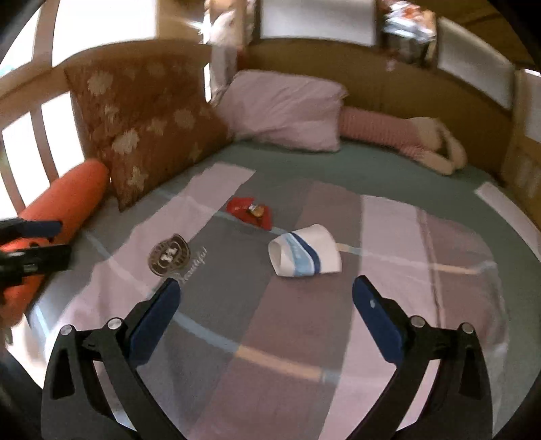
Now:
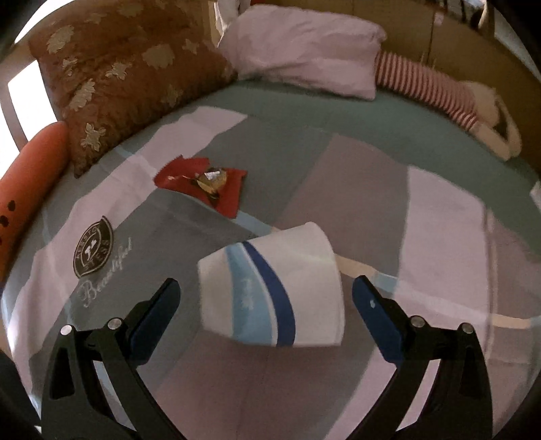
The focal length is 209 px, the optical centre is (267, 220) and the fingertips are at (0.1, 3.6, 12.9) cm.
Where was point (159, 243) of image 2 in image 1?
[228, 246]
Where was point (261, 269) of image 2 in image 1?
[300, 242]
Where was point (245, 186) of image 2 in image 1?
[273, 213]
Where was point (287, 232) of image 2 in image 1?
[303, 229]
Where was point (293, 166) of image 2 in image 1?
[294, 202]
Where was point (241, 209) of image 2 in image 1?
[273, 225]
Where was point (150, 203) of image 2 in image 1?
[210, 226]
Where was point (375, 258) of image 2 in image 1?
[349, 241]
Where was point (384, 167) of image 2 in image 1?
[347, 197]
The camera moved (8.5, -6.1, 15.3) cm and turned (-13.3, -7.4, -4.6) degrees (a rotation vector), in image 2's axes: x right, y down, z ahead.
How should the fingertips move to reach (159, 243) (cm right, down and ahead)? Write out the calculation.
Match in image 1: (228, 246)
Lens distortion: too large to triangulate
Depth ≈ 18.4 cm
Right of the camera ≈ -10.6 cm
Down from the camera ≈ 2.3 cm
Offset = (right, down, depth) - fingertips = (-10.6, 2.3, 18.4) - (0.1, 3.6, 12.9) = (-10.7, -1.3, 5.5) cm
Is that point where the fingertips would close? no
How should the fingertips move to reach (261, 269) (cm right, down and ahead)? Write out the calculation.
Match in image 1: (300, 242)
Lens distortion: small
Corrected for the turn = (300, 242) rotated by (13.3, 7.4, 4.6) degrees = (329, 197)
Parallax in y = 197 - 269 = -72 px
Pixels from centre = 197 - 220 = -23 px
Depth = (focal length * move down - pixels from centre * move ahead) / parallax = (209 * (-6.1) - (-23) * 15.3) / (-72) = (-1274.9 - (-351.9)) / (-72) = -923 / (-72) = 12.8 cm
Right of the camera = (x - centre x) * depth / focal length = (261 - 267) * 12.8 / 209 = -0.4 cm
Down from the camera = (y - centre y) * depth / focal length = (269 - 220) * 12.8 / 209 = 3.0 cm
Offset = (right, down, depth) - fingertips = (-0.4, 3.0, 12.8) - (0.1, 3.6, 12.9) = (-0.5, -0.6, -0.1) cm
Is that point where the fingertips would close? yes
